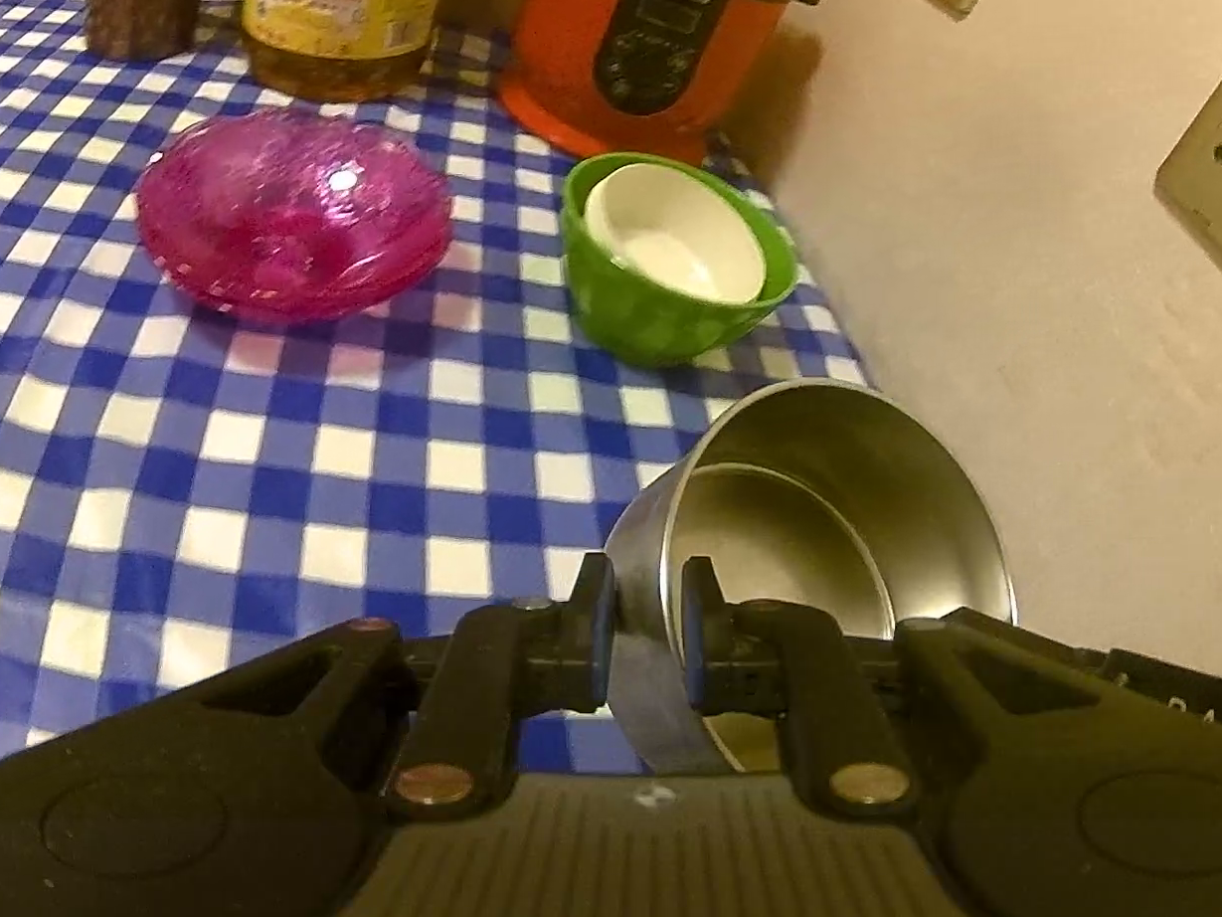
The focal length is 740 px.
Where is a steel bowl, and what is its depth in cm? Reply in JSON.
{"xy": [817, 495], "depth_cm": 21.1}
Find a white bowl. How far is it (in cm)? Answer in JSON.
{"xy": [673, 230], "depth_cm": 47.9}
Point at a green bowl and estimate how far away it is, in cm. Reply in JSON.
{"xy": [629, 315], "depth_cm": 40.7}
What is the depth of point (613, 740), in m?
0.279
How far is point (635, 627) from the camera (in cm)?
13.8
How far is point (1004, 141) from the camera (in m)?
0.441
